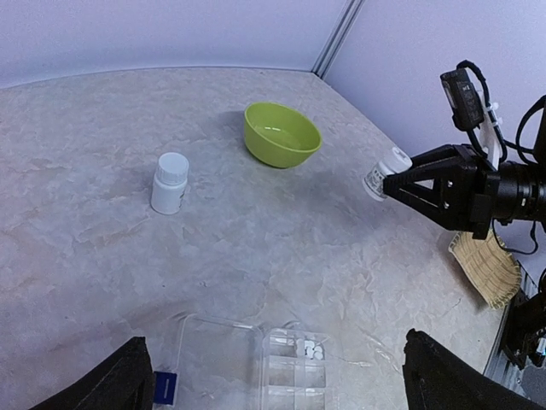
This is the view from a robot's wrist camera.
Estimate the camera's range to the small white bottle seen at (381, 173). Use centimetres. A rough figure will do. 27cm
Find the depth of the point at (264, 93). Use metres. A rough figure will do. 0.56m
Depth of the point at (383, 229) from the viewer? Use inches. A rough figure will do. 16in
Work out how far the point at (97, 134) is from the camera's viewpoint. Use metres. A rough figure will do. 0.33m
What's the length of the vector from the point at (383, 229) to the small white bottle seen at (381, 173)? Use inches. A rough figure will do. 6in
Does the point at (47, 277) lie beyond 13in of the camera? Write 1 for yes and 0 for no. 0
